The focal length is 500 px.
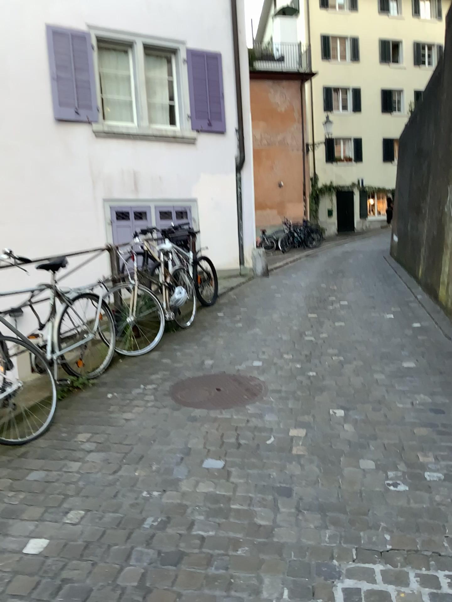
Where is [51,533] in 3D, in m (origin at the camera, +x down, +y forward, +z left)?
(1.01, 2.11, 0.73)

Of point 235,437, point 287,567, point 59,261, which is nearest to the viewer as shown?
point 287,567

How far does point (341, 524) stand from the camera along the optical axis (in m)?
2.09

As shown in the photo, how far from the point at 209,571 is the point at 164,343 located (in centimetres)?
314

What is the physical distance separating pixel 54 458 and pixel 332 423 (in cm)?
161

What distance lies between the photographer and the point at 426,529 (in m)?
2.04

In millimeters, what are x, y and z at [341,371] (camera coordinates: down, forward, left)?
(601, 3896, -905)

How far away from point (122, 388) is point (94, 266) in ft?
3.60

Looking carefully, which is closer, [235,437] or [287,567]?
[287,567]

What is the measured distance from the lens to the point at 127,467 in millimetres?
2607

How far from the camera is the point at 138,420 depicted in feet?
10.5

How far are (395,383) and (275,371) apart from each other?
91 cm

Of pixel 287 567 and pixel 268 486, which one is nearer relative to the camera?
pixel 287 567

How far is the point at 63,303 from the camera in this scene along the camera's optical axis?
3.76 m

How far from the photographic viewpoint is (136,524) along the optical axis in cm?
214

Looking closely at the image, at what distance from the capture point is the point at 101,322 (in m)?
4.22

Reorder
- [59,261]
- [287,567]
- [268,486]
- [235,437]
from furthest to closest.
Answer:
[59,261] → [235,437] → [268,486] → [287,567]

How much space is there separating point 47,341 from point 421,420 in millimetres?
2532

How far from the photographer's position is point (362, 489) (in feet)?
7.64

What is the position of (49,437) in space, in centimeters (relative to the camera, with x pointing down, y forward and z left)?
(85, 298, 105)

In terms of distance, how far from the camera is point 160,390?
371cm

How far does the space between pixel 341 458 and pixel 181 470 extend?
833mm
